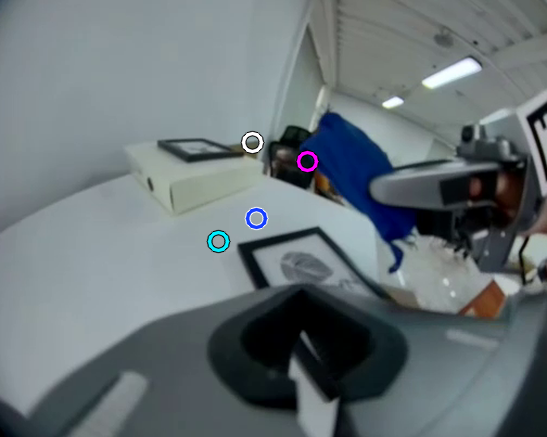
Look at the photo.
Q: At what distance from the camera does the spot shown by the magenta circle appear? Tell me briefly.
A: The camera is 166.1 cm from the spot shown by the magenta circle.
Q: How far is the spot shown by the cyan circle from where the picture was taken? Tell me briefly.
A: 24.3 cm.
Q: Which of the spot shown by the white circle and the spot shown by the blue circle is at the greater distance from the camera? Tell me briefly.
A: The spot shown by the white circle lies farther out.
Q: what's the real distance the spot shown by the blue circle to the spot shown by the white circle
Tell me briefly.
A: About 101.2 cm.
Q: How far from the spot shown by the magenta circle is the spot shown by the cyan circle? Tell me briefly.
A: Straight line: 162.3 cm.
